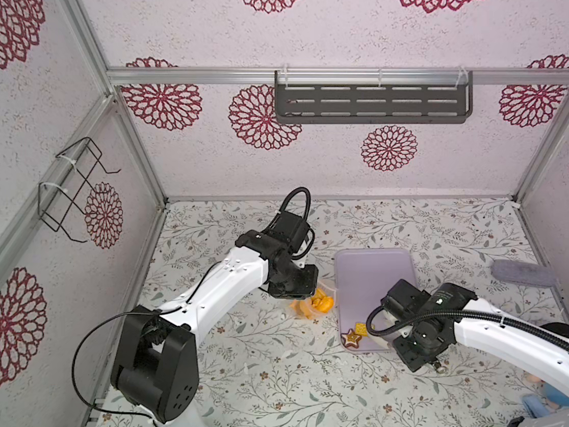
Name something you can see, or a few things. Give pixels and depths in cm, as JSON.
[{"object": "grey fabric glasses case", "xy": [517, 272], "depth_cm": 102.0}]
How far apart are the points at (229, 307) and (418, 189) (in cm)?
89.0
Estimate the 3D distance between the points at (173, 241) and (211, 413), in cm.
52.7
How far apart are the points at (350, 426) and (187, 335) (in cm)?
50.6
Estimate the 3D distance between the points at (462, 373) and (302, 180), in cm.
73.0
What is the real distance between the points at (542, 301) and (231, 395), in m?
0.823
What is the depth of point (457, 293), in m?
0.586
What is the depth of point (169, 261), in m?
1.087
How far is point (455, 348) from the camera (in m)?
0.921
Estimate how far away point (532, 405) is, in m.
0.810
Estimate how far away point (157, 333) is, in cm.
49.7
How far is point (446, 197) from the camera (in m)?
1.261
